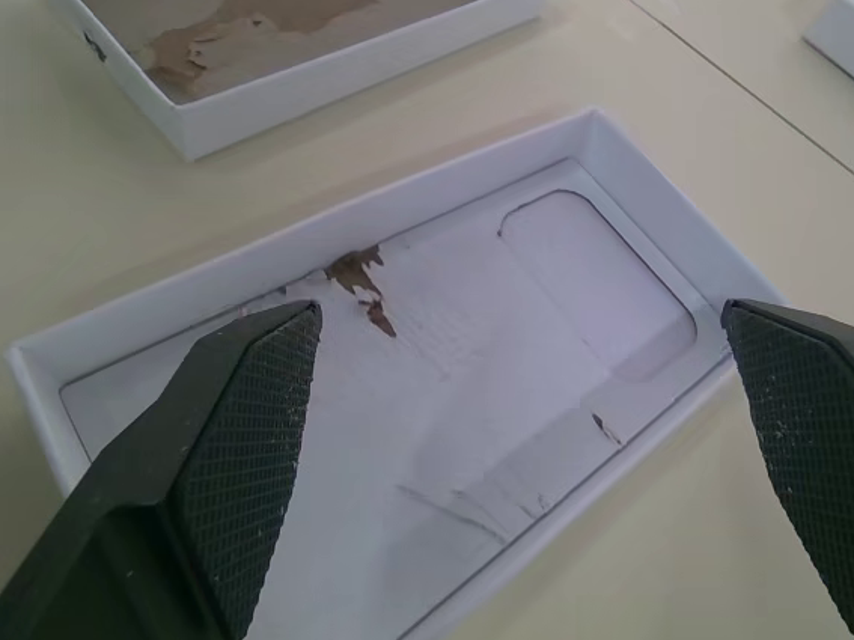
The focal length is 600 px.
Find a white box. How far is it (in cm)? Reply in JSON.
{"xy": [555, 283], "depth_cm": 20.7}
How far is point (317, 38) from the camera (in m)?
0.244
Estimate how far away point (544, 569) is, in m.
0.152
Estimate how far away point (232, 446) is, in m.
0.068
